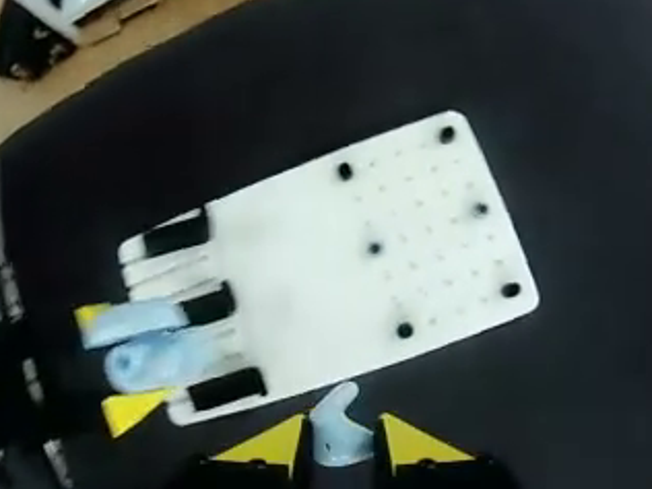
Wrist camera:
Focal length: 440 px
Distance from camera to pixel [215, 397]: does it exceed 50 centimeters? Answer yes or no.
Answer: No
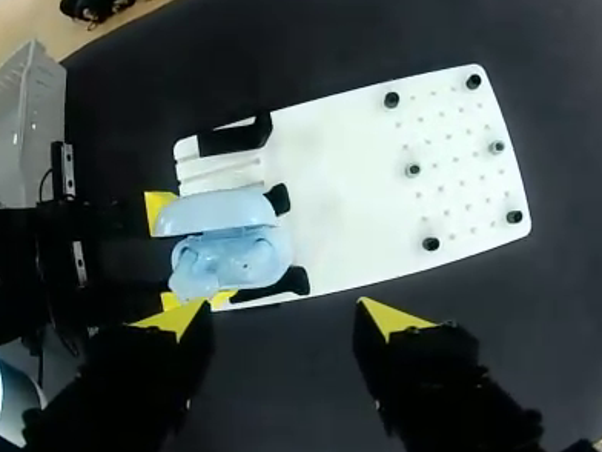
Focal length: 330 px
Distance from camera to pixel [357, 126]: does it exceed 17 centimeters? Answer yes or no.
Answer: Yes
